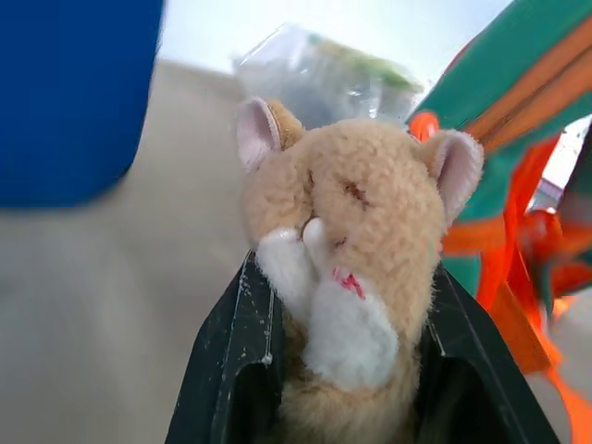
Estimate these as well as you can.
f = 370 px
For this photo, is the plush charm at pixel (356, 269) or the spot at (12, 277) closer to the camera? the plush charm at pixel (356, 269)
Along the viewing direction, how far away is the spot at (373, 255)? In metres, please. 0.063 m
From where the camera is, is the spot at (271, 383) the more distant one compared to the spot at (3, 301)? no
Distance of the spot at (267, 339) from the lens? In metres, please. 0.061 m
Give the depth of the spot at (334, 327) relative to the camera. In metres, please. 0.061 m
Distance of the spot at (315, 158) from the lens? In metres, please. 0.079 m
